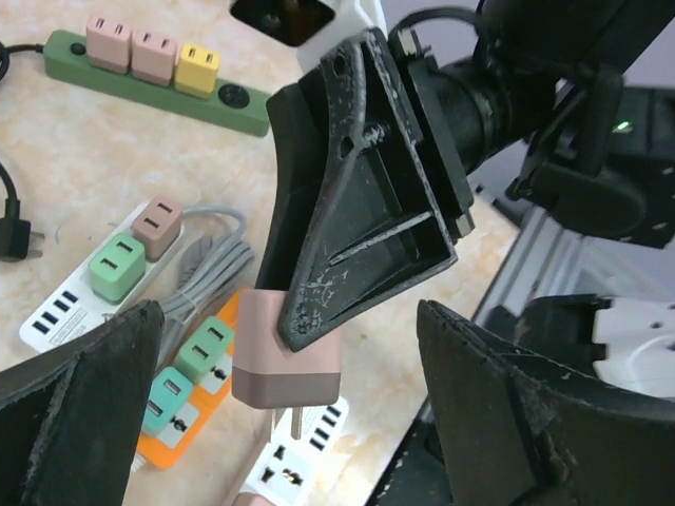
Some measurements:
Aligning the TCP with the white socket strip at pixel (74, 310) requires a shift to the left.
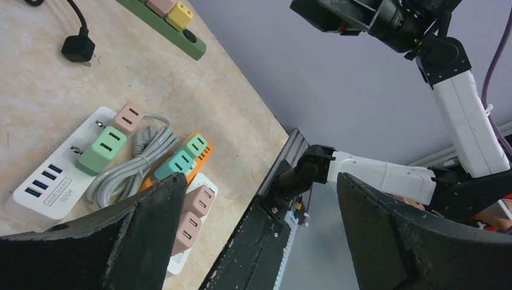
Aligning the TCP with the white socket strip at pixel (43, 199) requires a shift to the left.
